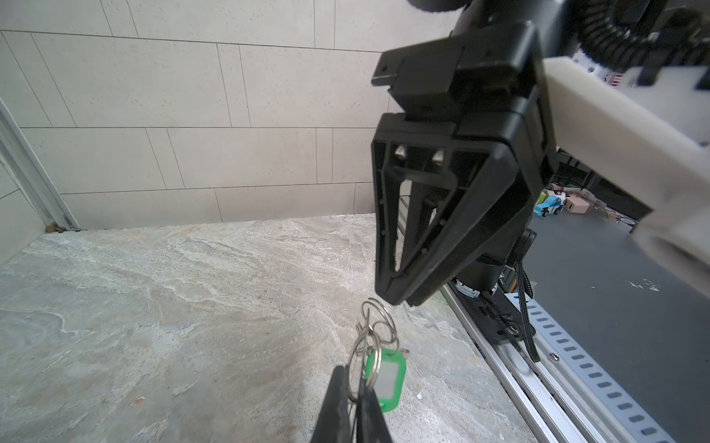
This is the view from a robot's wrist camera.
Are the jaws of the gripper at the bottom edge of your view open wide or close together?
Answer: The jaws at the bottom edge are close together.
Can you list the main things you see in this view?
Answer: Black grippers, metal rings, a green tag, a stone-look surface, a tiled wall, metal rails
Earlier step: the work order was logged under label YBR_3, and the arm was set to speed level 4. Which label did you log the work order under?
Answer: YBR_3
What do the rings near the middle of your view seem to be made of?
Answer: Shiny metal
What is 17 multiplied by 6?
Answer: 102
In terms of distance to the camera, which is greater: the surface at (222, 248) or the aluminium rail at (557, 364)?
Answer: The surface at (222, 248)
